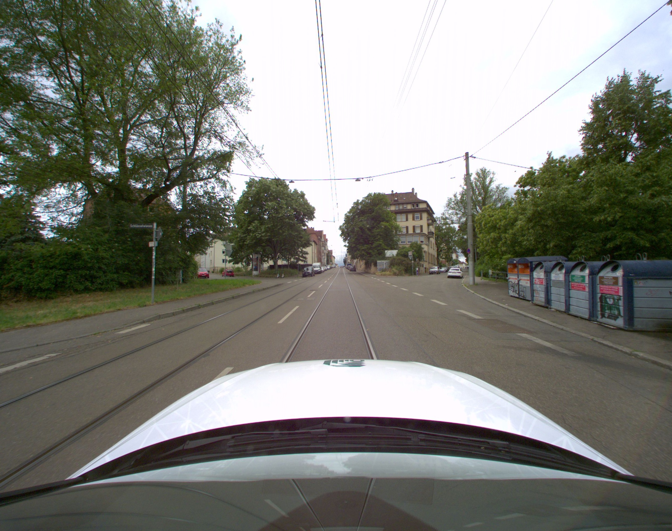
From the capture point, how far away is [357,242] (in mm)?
52387

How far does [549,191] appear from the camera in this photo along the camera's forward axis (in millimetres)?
11598

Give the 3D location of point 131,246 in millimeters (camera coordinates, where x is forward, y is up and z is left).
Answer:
(13660, 922, 11378)

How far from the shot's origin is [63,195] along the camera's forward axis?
9.83 m

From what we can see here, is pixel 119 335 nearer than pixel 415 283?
Yes

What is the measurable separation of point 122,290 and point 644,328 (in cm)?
2011

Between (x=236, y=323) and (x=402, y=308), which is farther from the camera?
(x=402, y=308)

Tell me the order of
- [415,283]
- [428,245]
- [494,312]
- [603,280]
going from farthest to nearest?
1. [428,245]
2. [415,283]
3. [494,312]
4. [603,280]

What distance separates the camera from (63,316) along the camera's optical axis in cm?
760

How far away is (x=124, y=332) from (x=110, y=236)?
9.53 metres

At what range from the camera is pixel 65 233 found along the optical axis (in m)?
11.1

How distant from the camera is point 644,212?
9754 millimetres

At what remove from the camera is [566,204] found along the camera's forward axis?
36.7ft

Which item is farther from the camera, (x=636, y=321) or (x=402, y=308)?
(x=402, y=308)

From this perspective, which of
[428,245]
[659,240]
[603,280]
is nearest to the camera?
[603,280]

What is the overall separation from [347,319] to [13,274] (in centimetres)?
1461

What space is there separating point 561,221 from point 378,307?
31.8 feet

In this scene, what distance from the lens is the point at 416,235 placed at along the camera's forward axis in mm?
61494

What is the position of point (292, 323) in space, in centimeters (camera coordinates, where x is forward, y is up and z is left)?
(683, -160, 131)

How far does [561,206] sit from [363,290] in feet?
34.7

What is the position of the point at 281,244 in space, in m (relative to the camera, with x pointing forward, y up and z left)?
(46.37, 3.47, 10.91)

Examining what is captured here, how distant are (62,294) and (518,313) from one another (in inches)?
746

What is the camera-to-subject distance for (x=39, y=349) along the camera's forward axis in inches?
205
